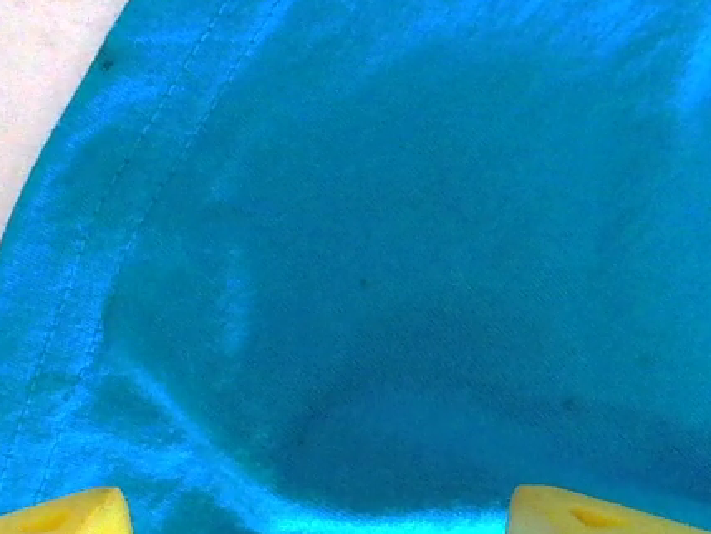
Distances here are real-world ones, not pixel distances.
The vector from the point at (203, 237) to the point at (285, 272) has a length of 0.6 in.
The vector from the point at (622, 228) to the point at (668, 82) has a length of 1.0 in.
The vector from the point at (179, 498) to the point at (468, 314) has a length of 2.3 in.
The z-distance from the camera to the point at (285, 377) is 4.2 in.
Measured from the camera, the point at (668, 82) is 4.3 in away.
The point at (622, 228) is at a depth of 4.4 in.
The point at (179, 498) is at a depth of 4.3 in.
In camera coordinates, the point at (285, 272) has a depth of 4.3 in.
